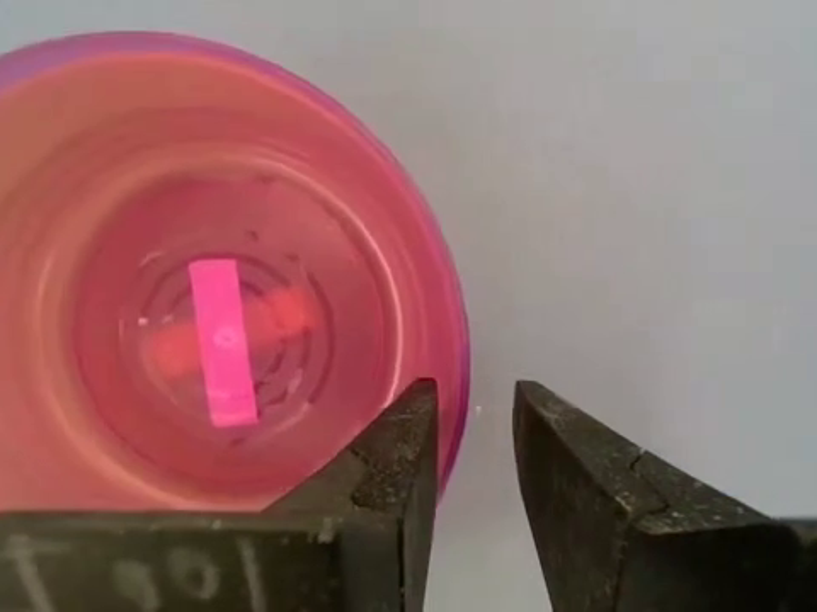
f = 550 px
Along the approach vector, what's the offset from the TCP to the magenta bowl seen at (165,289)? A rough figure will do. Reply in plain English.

For the fingertips to be even with the magenta bowl seen at (165,289), the arm must advance 3 centimeters.

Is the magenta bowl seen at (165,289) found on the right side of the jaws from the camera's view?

No.

